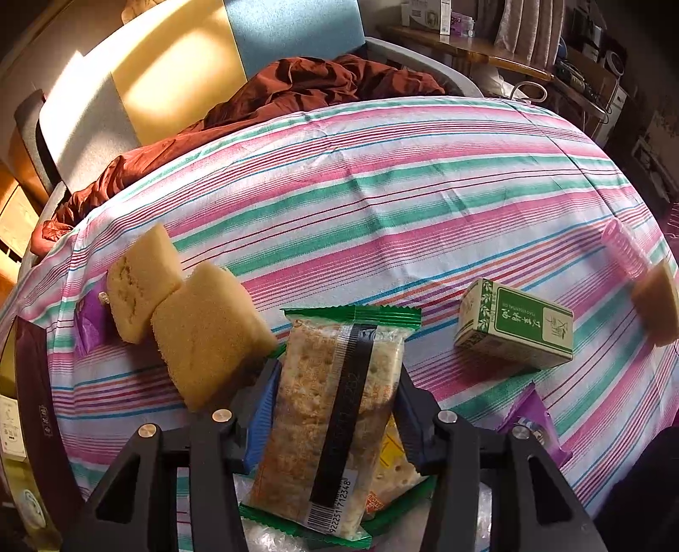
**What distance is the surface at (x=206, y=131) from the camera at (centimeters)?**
25.8cm

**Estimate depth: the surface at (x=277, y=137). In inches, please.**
9.3in

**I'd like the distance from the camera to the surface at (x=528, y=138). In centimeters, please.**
22.4cm

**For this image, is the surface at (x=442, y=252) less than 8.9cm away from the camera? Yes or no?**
no

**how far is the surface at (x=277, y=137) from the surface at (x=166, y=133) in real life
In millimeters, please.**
639mm

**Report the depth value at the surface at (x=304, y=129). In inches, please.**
9.4in

